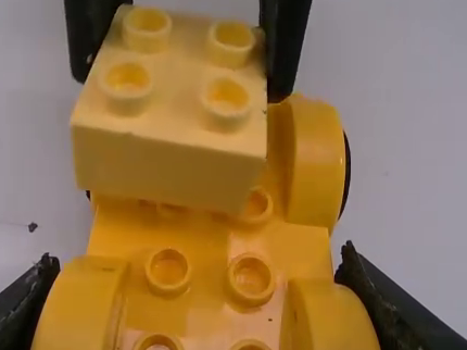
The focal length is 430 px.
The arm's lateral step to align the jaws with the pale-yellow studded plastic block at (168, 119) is 0.3 cm to the left.
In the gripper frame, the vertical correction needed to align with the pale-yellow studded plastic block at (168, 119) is 4.2 cm up.
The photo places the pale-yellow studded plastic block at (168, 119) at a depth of 7.3 cm.
